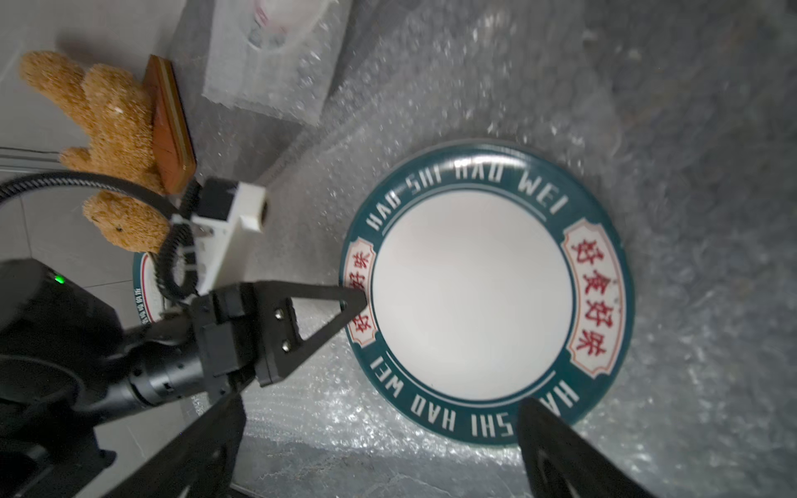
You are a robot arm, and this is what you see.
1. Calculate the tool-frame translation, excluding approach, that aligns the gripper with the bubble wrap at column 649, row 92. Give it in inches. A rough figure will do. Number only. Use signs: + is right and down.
5, -4
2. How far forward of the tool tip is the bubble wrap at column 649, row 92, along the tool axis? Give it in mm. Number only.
96
